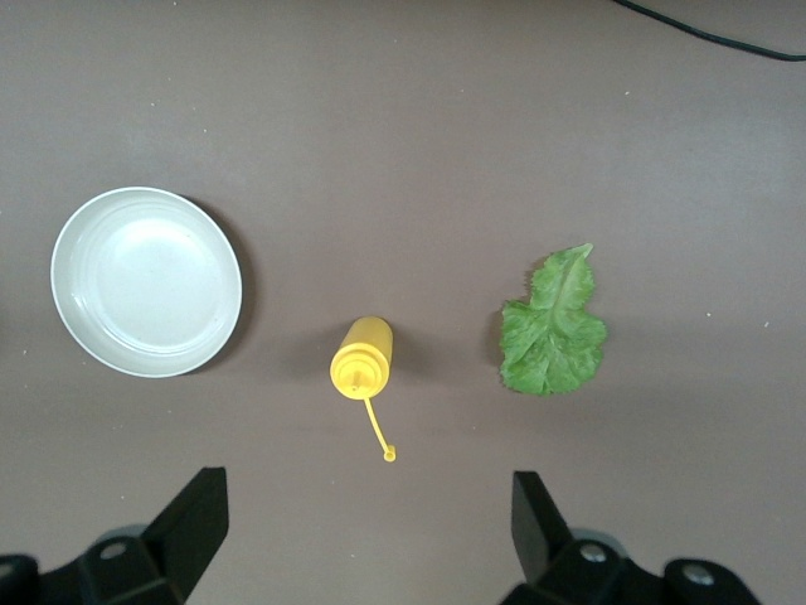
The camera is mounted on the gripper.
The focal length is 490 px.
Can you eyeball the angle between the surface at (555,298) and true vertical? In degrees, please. 76°
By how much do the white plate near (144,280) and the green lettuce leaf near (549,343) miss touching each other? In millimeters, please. 275 mm
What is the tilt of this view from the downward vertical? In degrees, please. 9°
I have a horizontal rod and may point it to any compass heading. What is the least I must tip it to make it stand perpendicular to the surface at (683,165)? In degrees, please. 90°
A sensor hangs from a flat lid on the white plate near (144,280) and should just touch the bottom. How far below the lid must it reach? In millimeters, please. 20 mm
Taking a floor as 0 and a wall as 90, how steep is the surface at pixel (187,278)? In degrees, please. 1°
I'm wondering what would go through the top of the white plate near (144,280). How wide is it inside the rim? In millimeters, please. 188 mm
